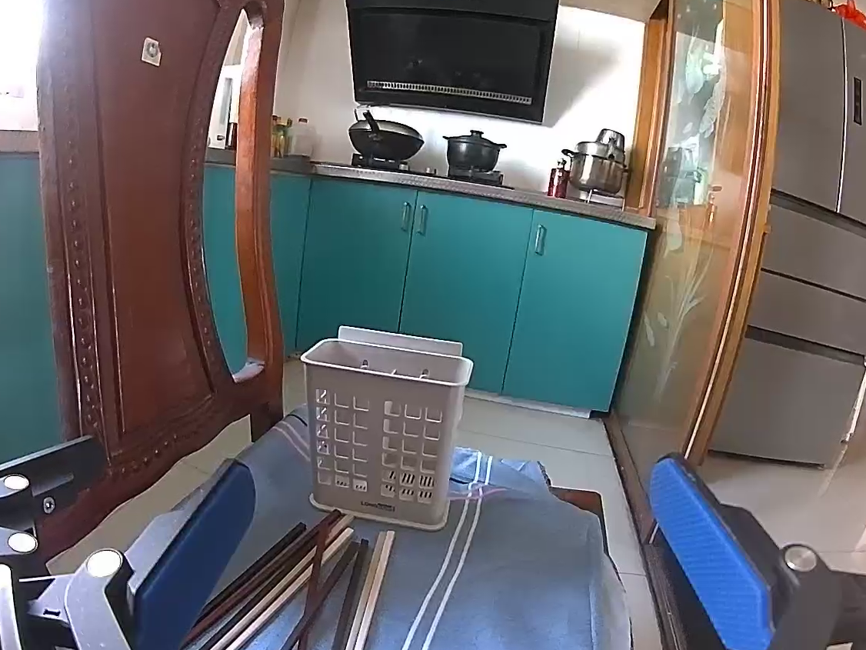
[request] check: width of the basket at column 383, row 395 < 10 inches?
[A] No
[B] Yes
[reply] [B]
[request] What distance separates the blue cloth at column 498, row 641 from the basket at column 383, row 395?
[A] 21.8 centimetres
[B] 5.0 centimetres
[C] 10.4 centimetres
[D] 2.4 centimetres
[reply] [A]
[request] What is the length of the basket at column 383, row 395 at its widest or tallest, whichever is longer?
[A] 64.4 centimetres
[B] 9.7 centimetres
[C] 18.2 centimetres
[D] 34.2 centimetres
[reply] [C]
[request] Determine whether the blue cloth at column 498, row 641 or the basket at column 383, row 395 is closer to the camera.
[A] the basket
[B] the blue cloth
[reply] [B]
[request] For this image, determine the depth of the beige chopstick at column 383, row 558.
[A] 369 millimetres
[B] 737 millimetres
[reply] [A]
